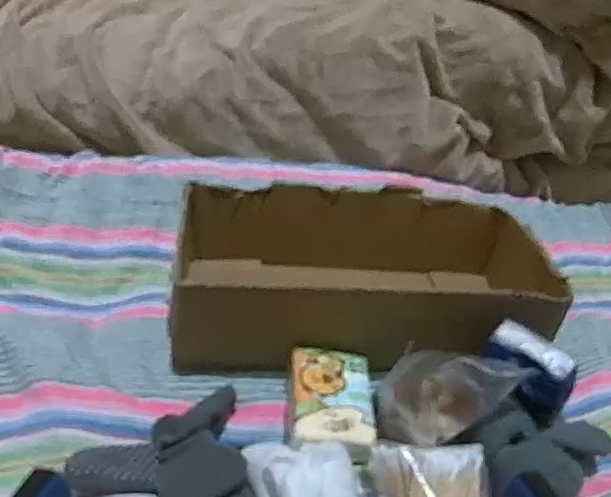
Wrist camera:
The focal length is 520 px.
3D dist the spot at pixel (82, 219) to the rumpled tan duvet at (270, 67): 24.3 cm
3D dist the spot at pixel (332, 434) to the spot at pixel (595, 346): 27.1 cm
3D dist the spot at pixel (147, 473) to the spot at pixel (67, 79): 43.3 cm
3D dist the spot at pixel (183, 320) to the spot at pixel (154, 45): 38.1 cm
